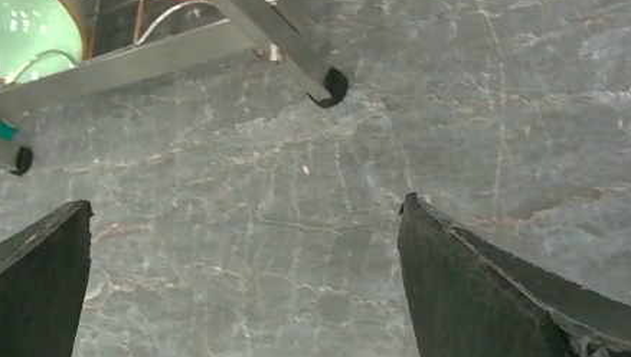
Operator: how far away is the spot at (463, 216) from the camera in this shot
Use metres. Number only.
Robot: 0.314
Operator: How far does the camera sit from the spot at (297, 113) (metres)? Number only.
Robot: 0.373
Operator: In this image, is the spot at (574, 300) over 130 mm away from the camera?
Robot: no
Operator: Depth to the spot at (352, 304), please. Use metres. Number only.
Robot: 0.324
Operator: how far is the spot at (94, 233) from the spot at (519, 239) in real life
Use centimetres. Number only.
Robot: 26.9
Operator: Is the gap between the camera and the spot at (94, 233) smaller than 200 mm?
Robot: no
